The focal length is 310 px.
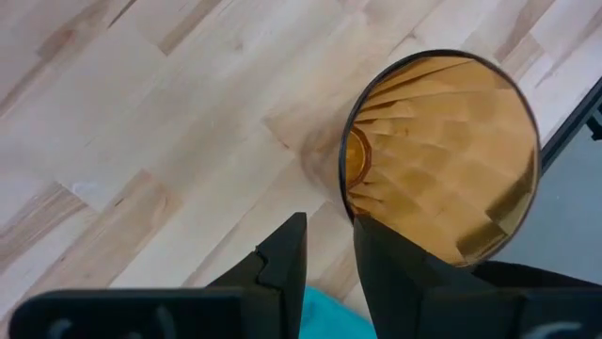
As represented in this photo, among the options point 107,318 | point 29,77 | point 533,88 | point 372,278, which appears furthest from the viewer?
point 533,88

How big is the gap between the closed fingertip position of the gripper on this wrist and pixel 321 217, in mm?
171

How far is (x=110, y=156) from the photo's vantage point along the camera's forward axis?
24.1 centimetres

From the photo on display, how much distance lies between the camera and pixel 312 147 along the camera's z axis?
27.2cm

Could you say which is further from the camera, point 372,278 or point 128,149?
point 128,149

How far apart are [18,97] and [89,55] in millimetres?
60

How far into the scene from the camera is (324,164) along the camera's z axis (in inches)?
10.82

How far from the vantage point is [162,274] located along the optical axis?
0.26 meters

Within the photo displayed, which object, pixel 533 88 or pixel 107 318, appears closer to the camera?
pixel 107 318

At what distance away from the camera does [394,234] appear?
0.09 metres

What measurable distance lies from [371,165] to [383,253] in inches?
7.84

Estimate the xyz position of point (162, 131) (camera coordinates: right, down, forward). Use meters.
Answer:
(-0.115, -0.033, 0.247)

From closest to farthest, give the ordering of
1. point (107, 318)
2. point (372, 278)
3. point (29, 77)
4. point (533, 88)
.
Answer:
1. point (107, 318)
2. point (372, 278)
3. point (29, 77)
4. point (533, 88)

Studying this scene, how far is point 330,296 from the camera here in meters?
0.29

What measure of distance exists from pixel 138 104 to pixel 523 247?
0.41 metres

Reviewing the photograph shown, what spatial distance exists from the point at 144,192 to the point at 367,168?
0.19m

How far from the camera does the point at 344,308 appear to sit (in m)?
0.28

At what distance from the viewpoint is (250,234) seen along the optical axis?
267mm

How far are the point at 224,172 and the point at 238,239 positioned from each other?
0.06 m

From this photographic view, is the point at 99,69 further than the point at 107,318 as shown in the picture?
Yes

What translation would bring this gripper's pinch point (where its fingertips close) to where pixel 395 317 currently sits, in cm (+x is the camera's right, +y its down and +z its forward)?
(1.2, 1.6, -3.7)

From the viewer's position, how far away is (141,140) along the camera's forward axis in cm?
24.4

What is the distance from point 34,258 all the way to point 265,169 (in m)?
0.19

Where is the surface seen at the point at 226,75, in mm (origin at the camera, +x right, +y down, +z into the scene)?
(-64, -80, 253)

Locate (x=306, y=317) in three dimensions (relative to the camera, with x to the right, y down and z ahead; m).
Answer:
(0.002, 0.127, 0.265)

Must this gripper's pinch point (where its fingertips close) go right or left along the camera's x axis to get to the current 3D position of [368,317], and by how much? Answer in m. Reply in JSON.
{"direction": "right", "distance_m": 0.053}

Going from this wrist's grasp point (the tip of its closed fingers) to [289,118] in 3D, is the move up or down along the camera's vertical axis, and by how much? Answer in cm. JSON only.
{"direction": "up", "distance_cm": 6.6}
